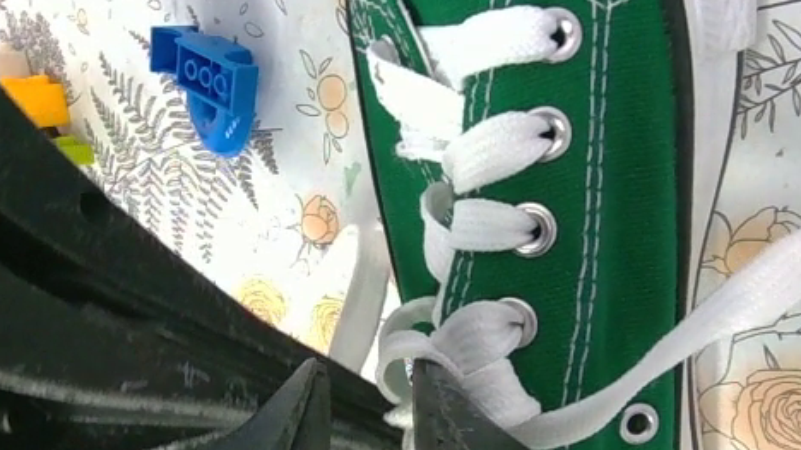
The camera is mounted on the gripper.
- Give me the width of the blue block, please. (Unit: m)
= 0.026
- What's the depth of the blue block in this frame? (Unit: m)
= 0.241
